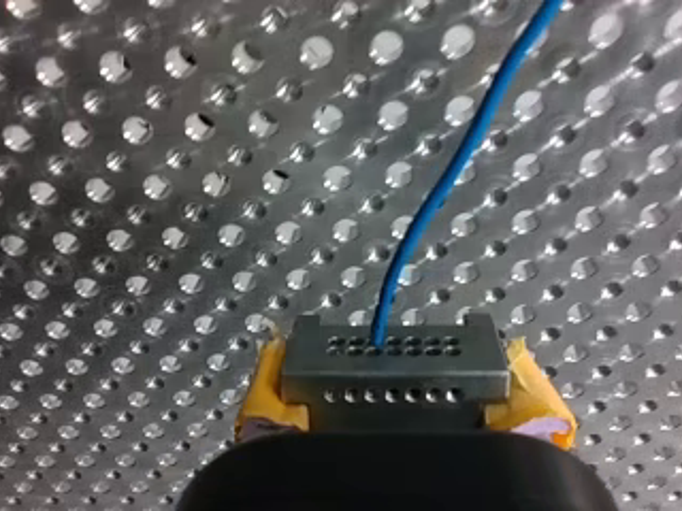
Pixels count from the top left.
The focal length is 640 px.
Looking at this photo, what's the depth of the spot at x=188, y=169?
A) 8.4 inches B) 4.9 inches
A) 8.4 inches
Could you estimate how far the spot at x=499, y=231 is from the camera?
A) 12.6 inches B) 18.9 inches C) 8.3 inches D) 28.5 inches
C) 8.3 inches
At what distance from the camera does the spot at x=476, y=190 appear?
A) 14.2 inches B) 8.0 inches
B) 8.0 inches
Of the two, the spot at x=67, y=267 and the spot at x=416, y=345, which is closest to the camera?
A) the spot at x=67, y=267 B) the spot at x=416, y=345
B) the spot at x=416, y=345
